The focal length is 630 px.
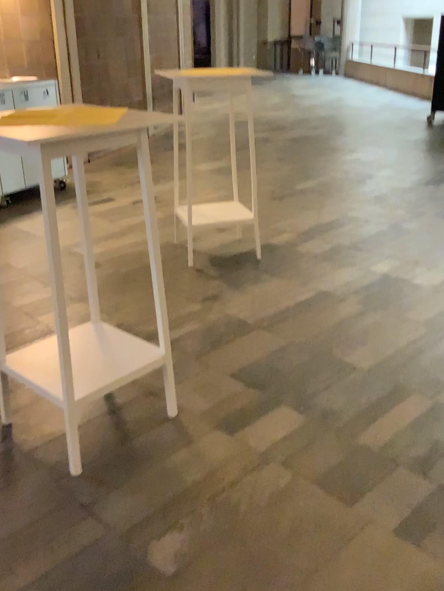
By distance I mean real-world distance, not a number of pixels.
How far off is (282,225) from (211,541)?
3185 mm

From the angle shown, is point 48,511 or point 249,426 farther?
point 249,426

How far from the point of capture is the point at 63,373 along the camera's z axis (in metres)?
2.12

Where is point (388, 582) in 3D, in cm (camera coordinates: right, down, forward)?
(47, 81, 179)

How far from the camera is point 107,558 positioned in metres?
1.88

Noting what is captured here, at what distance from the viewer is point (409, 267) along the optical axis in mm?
4028

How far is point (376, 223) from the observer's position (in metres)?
4.87

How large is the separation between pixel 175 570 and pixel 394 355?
156 cm

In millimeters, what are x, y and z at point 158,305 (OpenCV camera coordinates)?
(-230, 37, 2266)

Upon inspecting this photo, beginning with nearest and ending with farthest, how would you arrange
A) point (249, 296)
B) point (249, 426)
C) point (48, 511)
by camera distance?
point (48, 511), point (249, 426), point (249, 296)

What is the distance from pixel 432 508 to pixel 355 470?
0.93ft

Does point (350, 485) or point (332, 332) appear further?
point (332, 332)

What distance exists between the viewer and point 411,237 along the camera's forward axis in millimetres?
4564

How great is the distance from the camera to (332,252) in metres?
4.29

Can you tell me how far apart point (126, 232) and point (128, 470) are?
282 cm

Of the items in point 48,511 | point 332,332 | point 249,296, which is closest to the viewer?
point 48,511

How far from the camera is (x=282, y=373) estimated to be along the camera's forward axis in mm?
2831

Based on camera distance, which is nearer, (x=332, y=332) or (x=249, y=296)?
(x=332, y=332)

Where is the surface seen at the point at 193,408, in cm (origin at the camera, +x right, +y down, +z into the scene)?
(-12, 47, 259)

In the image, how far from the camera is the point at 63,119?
2.02m

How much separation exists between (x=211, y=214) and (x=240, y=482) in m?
2.16

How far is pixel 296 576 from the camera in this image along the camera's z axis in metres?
1.81

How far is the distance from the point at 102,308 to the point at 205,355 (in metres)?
0.91
